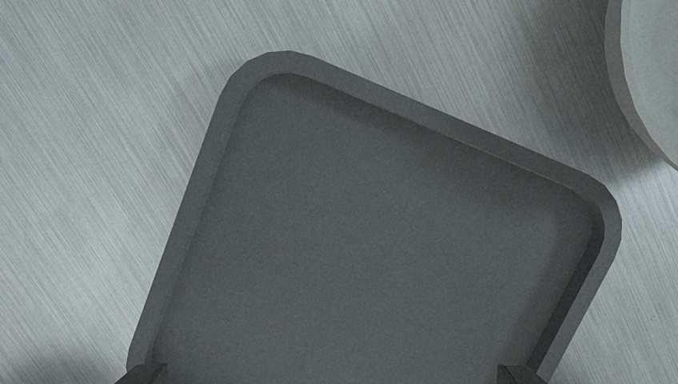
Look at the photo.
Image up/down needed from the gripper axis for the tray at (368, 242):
up
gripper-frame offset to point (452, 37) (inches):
2.0 right, then 4.5 up, then 2.4 forward
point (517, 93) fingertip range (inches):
5.3
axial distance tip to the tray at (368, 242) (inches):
2.2
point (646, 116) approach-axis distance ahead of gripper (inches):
0.8
